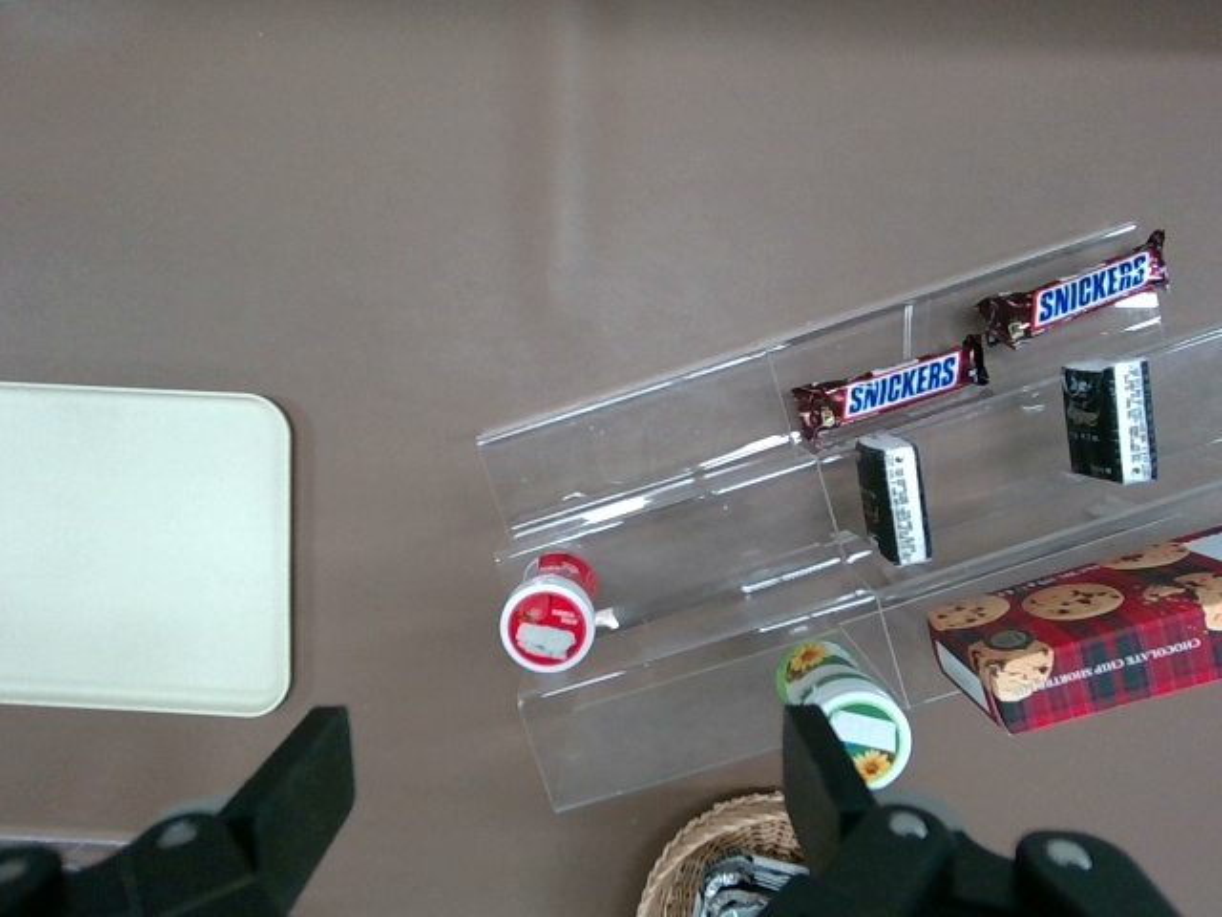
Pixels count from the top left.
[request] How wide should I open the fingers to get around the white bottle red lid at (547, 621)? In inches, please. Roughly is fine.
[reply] ~2 inches
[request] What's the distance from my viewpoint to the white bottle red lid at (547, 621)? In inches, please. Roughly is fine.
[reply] ~17 inches
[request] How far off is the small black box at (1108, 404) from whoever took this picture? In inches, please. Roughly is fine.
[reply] ~17 inches
